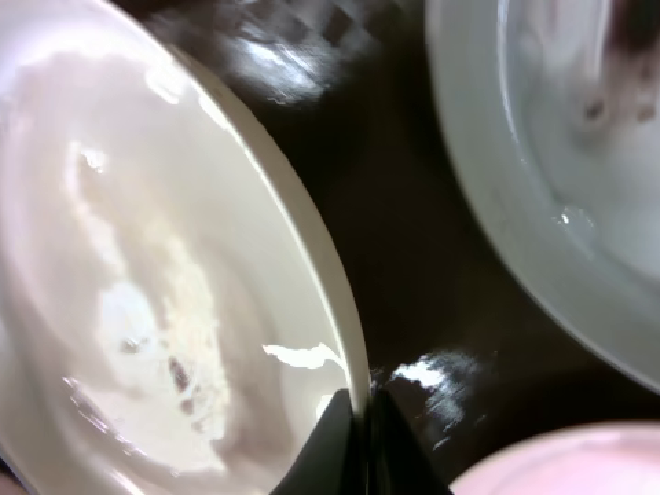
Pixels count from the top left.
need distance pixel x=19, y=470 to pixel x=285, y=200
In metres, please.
0.154m
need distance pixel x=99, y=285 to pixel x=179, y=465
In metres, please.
0.063m
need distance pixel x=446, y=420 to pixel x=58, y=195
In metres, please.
0.151m
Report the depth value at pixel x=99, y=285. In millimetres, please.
142mm
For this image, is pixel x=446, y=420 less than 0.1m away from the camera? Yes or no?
No
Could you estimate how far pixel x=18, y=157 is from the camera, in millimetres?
140mm
